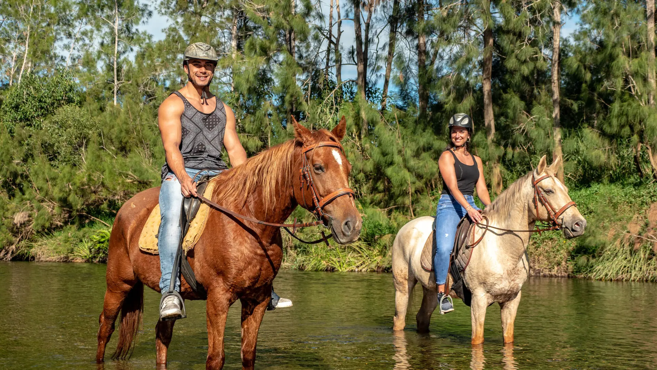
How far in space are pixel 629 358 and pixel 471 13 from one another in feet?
37.6

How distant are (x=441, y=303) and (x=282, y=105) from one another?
45.5 feet

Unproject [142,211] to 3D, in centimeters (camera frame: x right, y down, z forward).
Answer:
(-162, 23, 548)

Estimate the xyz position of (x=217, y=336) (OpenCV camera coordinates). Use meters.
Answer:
(-0.77, 1.06, 4.41)

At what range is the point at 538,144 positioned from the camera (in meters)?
16.3

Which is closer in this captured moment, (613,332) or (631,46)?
(613,332)

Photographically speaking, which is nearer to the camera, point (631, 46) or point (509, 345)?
point (509, 345)

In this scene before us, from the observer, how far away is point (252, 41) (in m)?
19.7

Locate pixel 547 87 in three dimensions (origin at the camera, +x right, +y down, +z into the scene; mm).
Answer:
(6715, -2972, 19312)

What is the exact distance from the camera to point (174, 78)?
1334 inches

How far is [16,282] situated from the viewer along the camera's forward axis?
1486 cm

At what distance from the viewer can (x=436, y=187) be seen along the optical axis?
57.9ft

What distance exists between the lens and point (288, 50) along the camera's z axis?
20.1 meters

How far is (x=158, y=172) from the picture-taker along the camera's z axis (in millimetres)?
19797

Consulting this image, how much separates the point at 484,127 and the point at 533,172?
11.8 meters

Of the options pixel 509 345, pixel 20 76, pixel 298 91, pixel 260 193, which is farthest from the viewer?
pixel 20 76

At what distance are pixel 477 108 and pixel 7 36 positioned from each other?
3456cm

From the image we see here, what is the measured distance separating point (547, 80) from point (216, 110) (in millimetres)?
16704

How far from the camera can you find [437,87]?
1669cm

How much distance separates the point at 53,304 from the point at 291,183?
27.2 ft

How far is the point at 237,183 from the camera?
4.71 meters

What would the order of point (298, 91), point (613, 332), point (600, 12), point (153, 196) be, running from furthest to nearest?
1. point (298, 91)
2. point (600, 12)
3. point (613, 332)
4. point (153, 196)

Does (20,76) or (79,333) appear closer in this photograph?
(79,333)
